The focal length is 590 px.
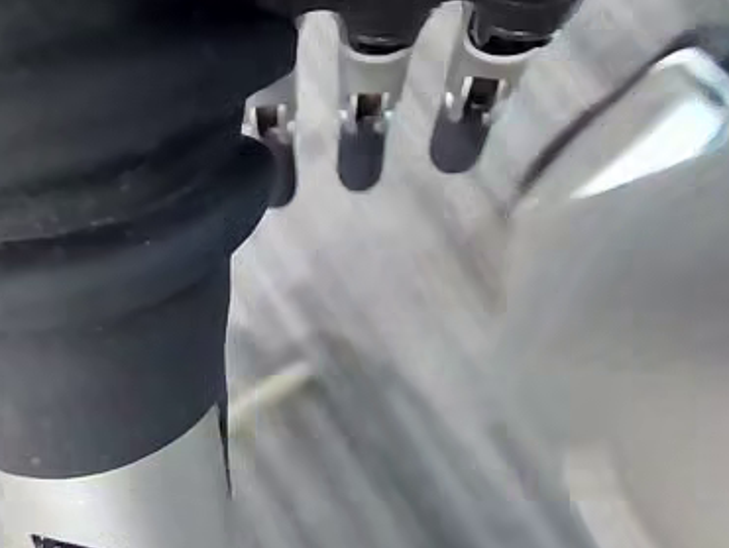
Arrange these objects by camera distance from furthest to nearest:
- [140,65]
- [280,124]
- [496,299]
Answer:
[496,299] > [280,124] > [140,65]

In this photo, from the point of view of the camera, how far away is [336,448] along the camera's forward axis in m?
0.689

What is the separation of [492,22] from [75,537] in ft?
0.358

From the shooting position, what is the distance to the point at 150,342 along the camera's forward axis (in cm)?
6.4

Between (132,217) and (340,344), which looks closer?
(132,217)

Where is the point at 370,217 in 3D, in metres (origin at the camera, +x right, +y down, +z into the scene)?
(0.006, -0.062, 0.643)

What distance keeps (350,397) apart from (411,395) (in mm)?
71

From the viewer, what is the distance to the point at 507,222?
59.0 centimetres

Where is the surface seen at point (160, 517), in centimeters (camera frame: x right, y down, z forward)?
(-2.6, 3.1, 7.6)

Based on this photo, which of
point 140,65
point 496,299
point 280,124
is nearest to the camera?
point 140,65

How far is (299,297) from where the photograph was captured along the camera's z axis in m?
0.685

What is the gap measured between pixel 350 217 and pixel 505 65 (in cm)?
51.3

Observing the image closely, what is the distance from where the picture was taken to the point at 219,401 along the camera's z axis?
8.1cm

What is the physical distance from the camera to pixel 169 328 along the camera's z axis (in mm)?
65

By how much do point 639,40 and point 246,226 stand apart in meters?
0.568

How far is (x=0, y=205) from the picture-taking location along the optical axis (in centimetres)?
5.1

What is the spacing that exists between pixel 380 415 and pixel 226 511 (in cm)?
59.0

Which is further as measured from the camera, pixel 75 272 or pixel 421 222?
pixel 421 222

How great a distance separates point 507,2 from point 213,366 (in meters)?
0.074

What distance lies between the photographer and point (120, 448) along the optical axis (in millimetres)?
68

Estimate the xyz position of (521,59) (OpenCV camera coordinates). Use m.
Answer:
(0.036, -0.049, 0.138)

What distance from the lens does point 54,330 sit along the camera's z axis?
0.058m

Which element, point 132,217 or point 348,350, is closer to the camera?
point 132,217
